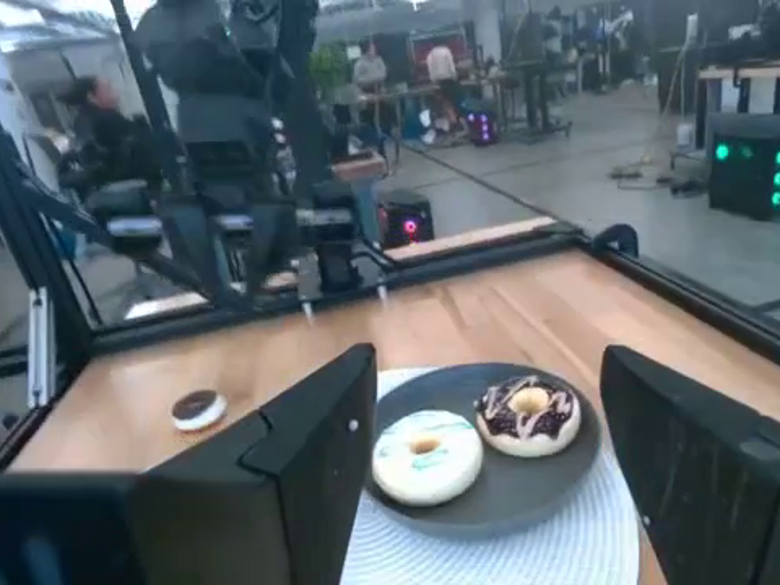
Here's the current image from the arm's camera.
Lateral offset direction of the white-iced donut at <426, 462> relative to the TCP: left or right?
Left
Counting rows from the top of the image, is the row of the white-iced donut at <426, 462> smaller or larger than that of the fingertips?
Larger
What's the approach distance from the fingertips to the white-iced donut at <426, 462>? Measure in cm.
20.5 cm
